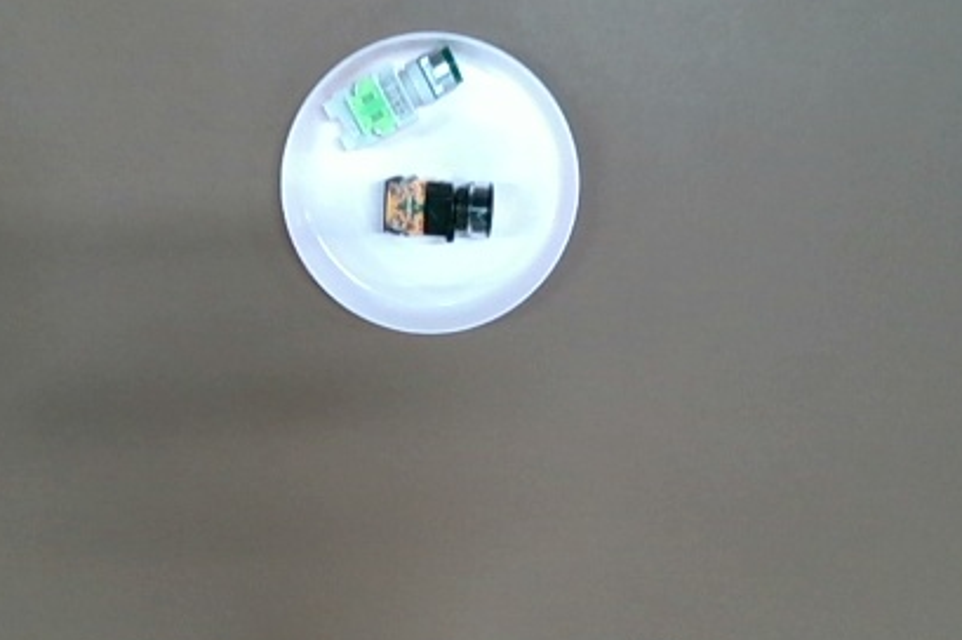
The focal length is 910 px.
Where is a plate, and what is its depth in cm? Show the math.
Position in the image: (499, 130)
Opposite edges: (429, 34), (429, 332)
Apparent size = 332 - 34 = 298 px
True size ≈ 18.4 cm
Distance from the camera = focal length * true size / apparent size = 910 * 18.4 / 298 = 56.2 cm
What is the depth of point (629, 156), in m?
0.574
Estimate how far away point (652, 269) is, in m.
0.591
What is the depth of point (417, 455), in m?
0.624
